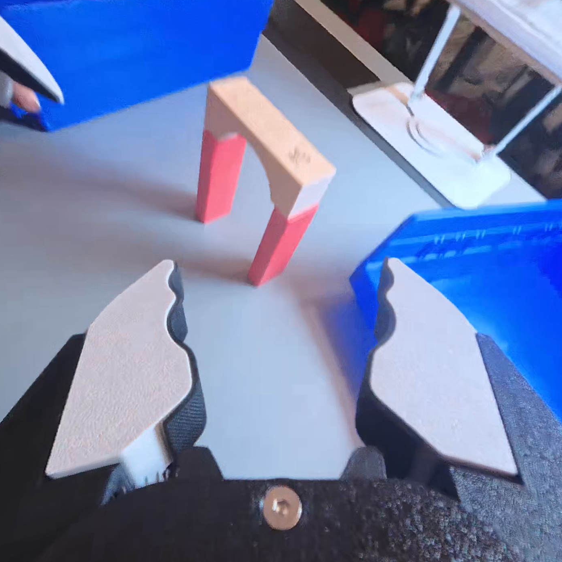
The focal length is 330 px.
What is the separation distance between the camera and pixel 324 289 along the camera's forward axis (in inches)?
11.61

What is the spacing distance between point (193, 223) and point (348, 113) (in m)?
0.293

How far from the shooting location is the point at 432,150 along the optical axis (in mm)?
443

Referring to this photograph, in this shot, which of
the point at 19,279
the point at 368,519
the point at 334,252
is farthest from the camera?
the point at 334,252

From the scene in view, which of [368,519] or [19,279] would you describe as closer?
[368,519]

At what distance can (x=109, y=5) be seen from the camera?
245 mm

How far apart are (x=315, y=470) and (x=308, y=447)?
0.014 m

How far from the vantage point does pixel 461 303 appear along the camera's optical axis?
0.329 m

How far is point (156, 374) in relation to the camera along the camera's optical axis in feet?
0.250

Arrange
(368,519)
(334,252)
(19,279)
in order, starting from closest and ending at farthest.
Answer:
(368,519) < (19,279) < (334,252)

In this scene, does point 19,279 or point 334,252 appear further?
point 334,252

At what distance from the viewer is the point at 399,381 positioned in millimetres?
74

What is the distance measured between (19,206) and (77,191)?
4.2 cm

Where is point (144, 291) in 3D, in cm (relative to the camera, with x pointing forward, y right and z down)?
(10.5, -4.4, 0.3)

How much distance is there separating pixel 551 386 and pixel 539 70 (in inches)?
12.16

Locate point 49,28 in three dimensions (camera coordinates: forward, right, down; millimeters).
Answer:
(228, -163, -178)

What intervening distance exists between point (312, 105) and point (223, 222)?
0.240 metres

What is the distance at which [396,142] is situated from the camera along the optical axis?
43.5cm

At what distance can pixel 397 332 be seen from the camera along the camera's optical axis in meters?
0.088

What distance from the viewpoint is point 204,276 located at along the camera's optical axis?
0.268 metres

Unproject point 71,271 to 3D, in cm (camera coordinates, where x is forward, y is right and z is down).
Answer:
(24.0, -15.4, -0.7)

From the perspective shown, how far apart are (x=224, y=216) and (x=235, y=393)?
15.9 cm
